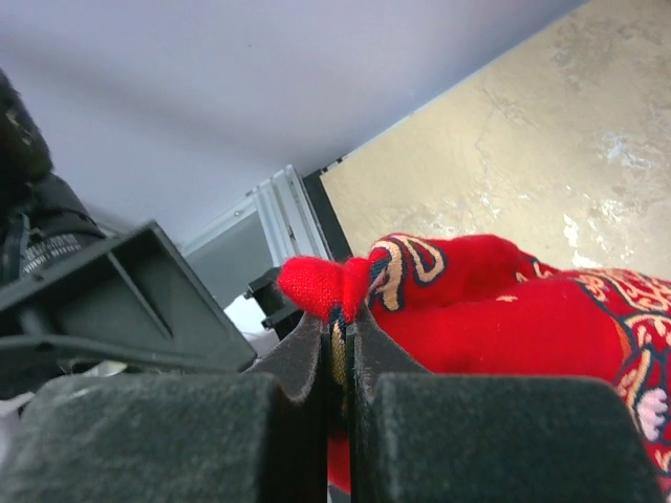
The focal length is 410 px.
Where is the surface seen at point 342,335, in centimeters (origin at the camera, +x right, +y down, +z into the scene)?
(0.0, 2.0, 10.6)

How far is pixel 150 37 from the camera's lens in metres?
0.466

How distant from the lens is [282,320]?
1.407 feet

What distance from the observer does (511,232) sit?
0.523m

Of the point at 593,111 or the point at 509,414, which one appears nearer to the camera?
the point at 509,414

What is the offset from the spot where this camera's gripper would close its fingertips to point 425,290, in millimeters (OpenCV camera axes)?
(33, -3, 11)

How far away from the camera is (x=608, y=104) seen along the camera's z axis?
52.1 cm

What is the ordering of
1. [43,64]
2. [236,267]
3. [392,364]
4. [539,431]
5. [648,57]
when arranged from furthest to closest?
[236,267], [648,57], [43,64], [392,364], [539,431]

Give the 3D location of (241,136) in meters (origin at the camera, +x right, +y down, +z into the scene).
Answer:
(-0.154, -0.183, 0.626)

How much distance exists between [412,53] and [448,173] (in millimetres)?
181

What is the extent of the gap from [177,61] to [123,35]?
0.062 metres

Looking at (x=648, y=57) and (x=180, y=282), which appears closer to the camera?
(x=180, y=282)

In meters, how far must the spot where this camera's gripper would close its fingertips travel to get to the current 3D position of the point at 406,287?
0.026

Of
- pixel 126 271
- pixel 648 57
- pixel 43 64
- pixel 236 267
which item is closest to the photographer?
pixel 126 271

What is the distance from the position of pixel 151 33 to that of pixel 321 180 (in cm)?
32.2

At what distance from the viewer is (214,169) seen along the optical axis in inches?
26.01

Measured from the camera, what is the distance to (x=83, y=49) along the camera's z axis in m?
0.456

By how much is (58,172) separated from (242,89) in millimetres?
284

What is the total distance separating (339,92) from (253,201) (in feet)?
0.802

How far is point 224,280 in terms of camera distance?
713 mm

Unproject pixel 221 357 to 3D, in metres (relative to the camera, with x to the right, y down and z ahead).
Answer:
(-0.049, 0.041, 0.165)

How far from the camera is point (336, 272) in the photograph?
118mm

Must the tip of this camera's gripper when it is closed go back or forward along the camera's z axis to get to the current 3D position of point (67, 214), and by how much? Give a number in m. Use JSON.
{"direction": "forward", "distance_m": 0.079}

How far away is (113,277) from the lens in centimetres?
18.1

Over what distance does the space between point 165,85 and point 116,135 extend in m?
0.102

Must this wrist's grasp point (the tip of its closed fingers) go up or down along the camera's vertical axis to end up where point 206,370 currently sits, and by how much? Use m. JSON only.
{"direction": "down", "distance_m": 0.029}

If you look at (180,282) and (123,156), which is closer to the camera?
(180,282)
